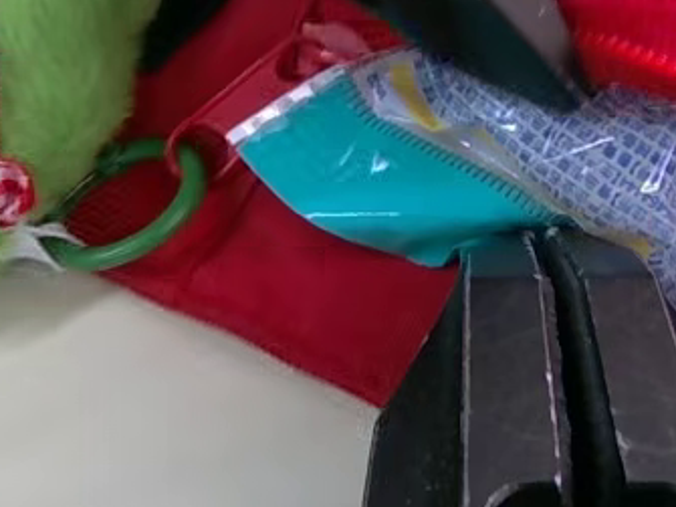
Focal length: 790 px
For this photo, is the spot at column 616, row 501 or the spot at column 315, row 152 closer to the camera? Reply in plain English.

Between the spot at column 315, row 152 and the spot at column 616, row 501, the nearer to the camera turns out to be the spot at column 616, row 501.

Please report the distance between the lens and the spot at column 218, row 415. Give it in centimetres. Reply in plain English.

Seen from the camera, the spot at column 218, row 415 lies at a depth of 10.5 centimetres.

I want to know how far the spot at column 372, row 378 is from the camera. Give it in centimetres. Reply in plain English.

In camera coordinates, the spot at column 372, row 378 has a depth of 10.3 centimetres.

